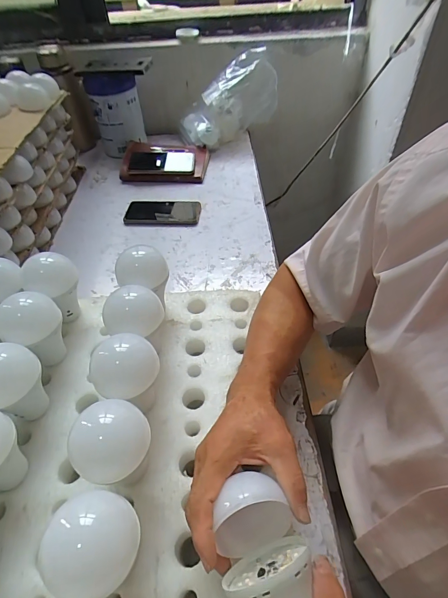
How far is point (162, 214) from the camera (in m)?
0.762
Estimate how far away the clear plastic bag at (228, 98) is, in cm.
95.3
